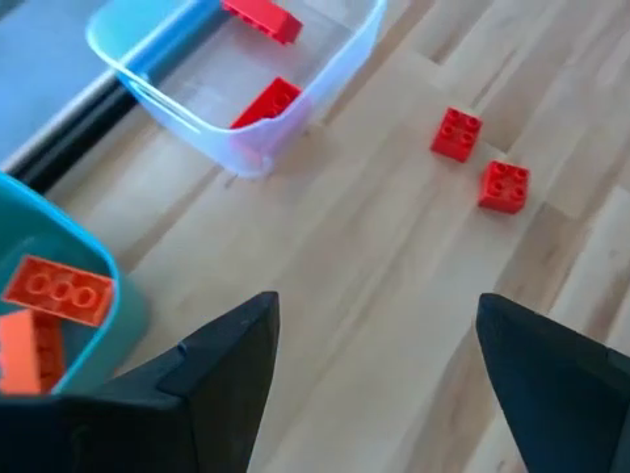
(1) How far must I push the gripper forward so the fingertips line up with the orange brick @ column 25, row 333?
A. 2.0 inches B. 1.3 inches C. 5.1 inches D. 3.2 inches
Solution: C. 5.1 inches
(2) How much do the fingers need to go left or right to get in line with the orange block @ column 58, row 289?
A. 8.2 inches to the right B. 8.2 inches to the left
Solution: B. 8.2 inches to the left
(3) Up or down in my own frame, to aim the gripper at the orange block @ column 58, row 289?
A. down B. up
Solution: A. down
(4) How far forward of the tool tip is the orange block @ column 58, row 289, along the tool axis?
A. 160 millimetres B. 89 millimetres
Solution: A. 160 millimetres
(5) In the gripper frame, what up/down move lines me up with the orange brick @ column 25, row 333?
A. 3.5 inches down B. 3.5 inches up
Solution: A. 3.5 inches down
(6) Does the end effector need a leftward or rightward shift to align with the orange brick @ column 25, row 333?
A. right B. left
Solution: B. left
